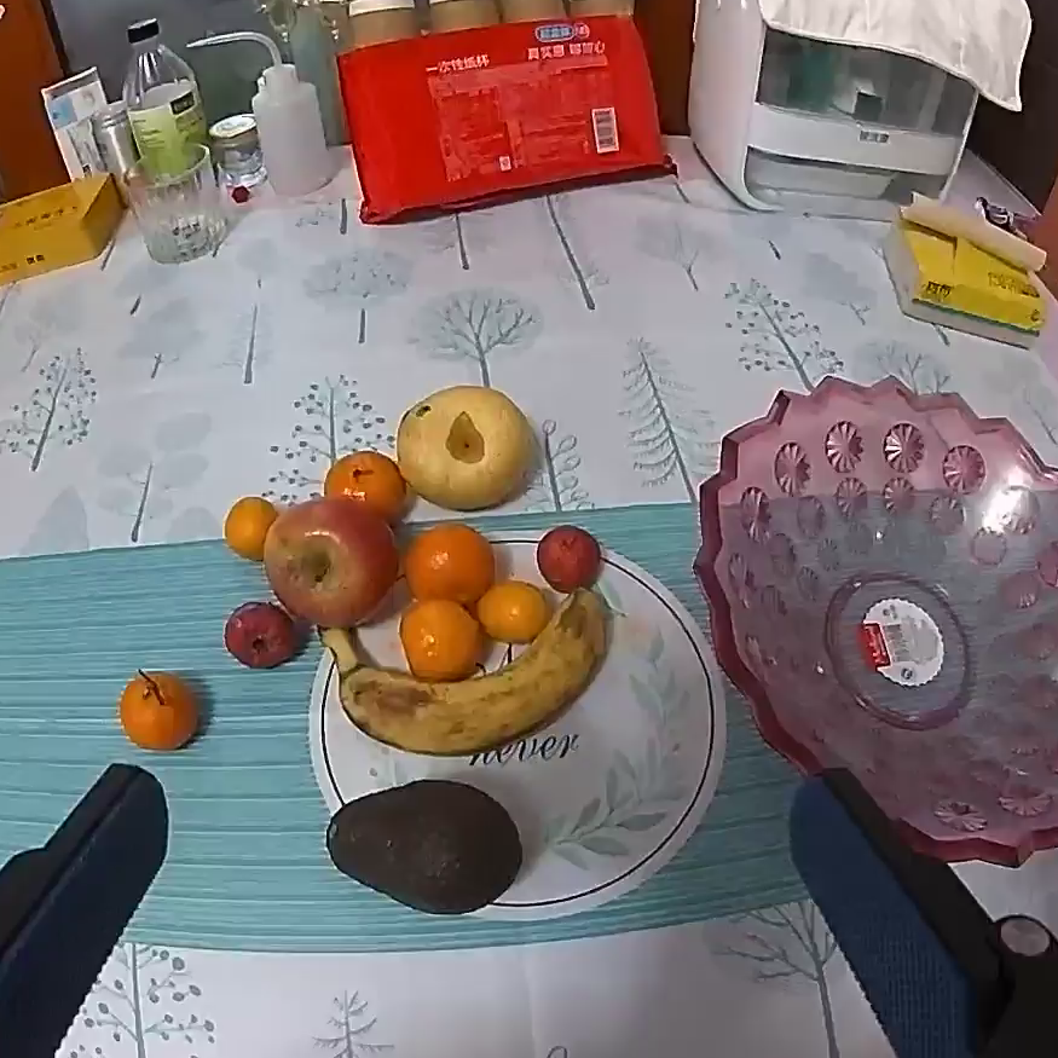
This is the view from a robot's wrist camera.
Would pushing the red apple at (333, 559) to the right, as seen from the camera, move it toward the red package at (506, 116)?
yes

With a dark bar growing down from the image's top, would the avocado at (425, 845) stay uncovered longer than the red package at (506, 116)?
yes

